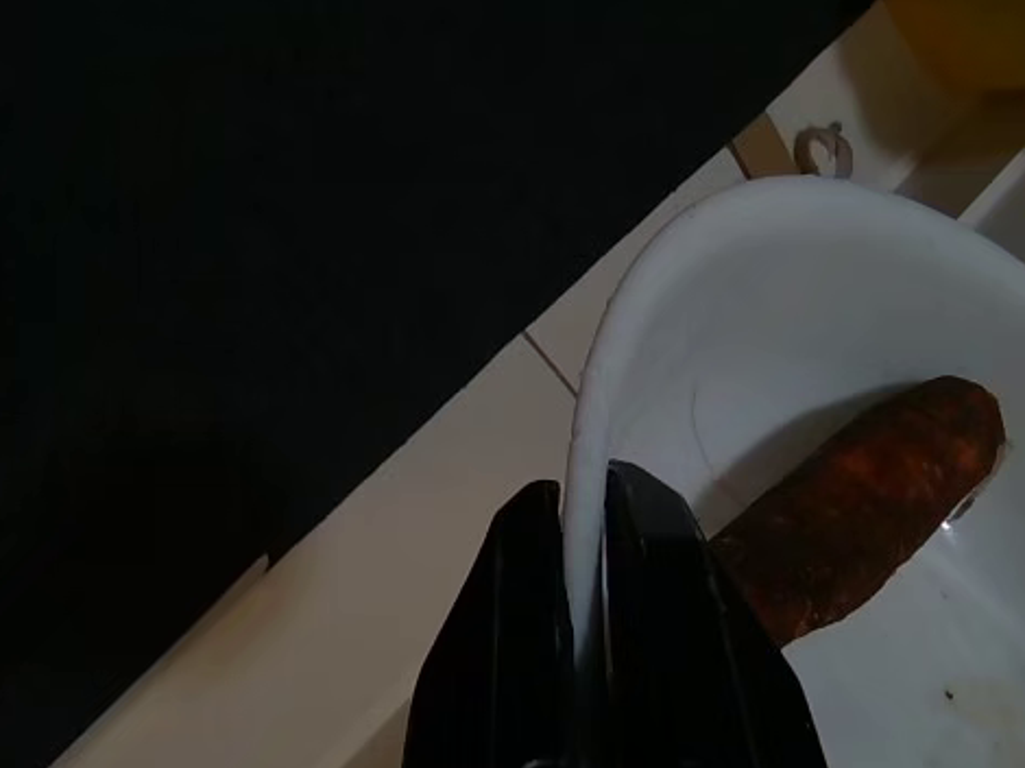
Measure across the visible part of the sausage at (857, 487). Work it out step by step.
Actual span ≈ 2.1 cm
Endpoints: (822, 446), (913, 552)
Apparent span = √((913 - 822)² + (552 - 446)²) = 140 px
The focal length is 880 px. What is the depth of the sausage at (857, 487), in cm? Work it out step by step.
Depth = focal length × actual span / apparent span = 880 × 2.1 / 140 = 13.2 cm
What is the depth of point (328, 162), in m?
0.625
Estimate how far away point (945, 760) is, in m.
0.147
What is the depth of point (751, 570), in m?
0.122
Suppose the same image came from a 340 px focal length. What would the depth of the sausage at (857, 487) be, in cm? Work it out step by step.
Depth = focal length × actual span / apparent span = 340 × 2.1 / 140 = 5.1 cm
